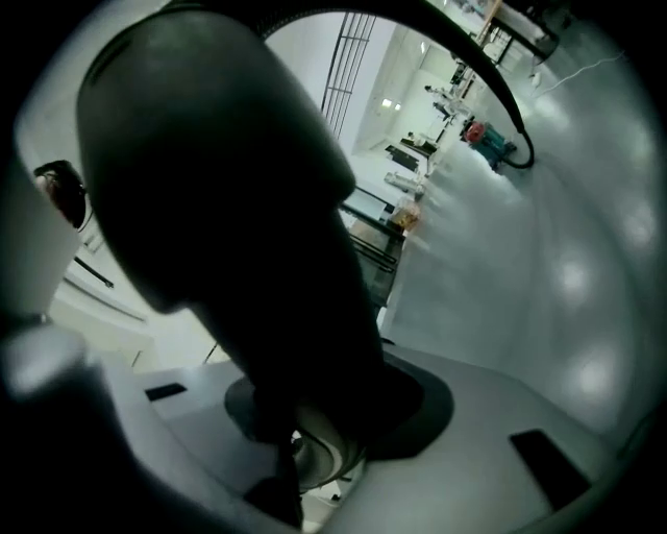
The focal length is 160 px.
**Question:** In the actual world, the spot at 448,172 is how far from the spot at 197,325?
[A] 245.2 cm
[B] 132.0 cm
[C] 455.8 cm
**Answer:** [C]

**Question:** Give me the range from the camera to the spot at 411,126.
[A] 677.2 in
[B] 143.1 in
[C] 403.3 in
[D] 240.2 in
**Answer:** [D]

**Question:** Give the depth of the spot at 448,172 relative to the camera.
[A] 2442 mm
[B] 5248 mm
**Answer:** [A]

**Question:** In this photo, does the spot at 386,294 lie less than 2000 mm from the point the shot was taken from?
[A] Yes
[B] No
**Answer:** [B]

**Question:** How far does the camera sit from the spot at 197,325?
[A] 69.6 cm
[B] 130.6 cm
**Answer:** [B]

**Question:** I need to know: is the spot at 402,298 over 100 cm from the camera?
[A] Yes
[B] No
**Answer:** [A]

